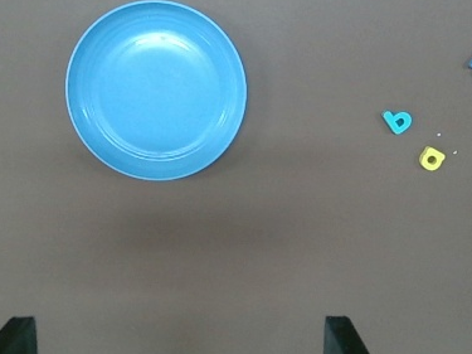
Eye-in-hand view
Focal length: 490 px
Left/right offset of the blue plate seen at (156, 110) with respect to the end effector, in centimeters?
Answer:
5.4 centimeters to the left.
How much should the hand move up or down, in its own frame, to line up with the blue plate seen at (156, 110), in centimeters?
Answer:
6.5 centimeters up.
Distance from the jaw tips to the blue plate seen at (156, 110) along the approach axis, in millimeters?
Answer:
About 399 millimeters.
